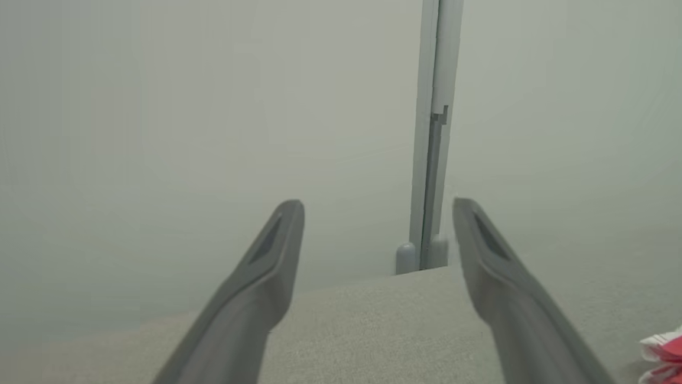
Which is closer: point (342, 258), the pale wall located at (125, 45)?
the pale wall located at (125, 45)

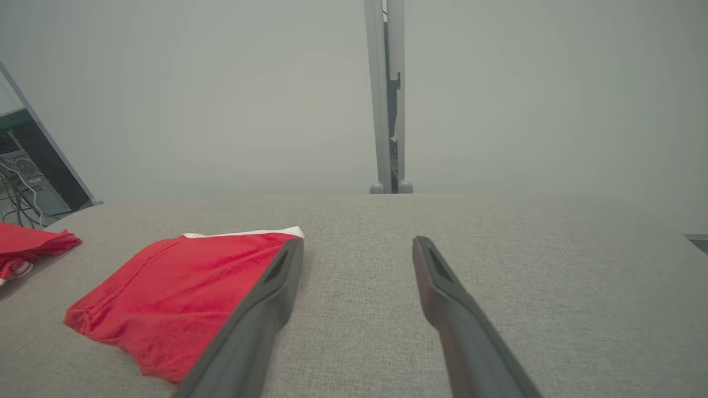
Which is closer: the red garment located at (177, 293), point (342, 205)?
the red garment located at (177, 293)

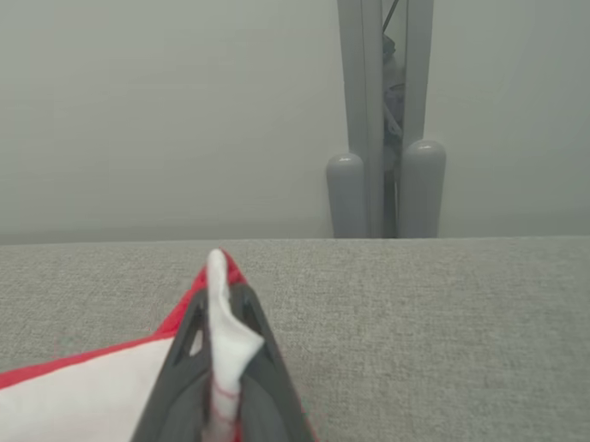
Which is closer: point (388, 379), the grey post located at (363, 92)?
point (388, 379)

